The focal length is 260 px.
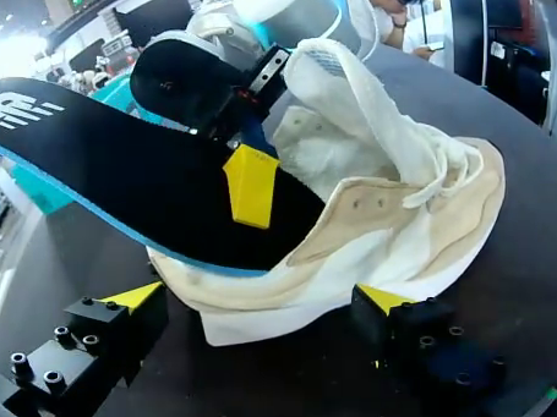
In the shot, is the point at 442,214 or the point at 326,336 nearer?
the point at 442,214

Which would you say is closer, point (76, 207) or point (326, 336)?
point (326, 336)

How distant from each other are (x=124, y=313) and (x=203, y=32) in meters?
0.259

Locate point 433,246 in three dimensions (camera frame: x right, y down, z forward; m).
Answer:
(0.094, 0.024, 0.136)

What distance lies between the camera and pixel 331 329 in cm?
16.9

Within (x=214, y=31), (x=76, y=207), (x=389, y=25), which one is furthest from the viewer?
(x=389, y=25)

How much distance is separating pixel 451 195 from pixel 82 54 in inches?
289.89

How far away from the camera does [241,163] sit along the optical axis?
130 mm

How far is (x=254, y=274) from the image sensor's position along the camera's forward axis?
125 mm

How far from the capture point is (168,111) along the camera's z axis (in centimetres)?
17.4

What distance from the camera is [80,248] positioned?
301mm

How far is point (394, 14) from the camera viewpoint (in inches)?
33.66

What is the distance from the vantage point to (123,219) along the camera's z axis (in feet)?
0.302

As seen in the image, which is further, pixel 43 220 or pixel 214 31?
pixel 43 220

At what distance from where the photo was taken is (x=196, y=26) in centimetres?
22.2

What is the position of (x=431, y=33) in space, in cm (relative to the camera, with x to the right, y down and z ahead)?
(112.5, -120.3, 128.6)

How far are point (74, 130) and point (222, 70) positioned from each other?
0.381ft

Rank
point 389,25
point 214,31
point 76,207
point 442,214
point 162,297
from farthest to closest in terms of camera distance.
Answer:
1. point 389,25
2. point 76,207
3. point 214,31
4. point 442,214
5. point 162,297

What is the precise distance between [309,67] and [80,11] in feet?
25.506

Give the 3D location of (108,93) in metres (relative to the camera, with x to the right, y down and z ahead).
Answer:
(-0.492, -0.328, 0.579)

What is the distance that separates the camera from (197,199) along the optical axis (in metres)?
0.117

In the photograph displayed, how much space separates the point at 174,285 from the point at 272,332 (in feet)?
0.241

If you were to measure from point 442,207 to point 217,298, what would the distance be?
0.451 ft
